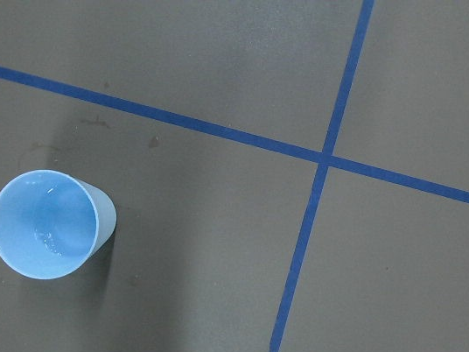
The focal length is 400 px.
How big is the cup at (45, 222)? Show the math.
Real size ≈ 8.0 cm
Endpoints: (6, 262), (86, 183)
Apparent size = √((86 − 6)² + (262 − 183)²) = 112 px
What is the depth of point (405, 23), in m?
0.365
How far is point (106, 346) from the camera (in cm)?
37.1
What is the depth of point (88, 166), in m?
0.365
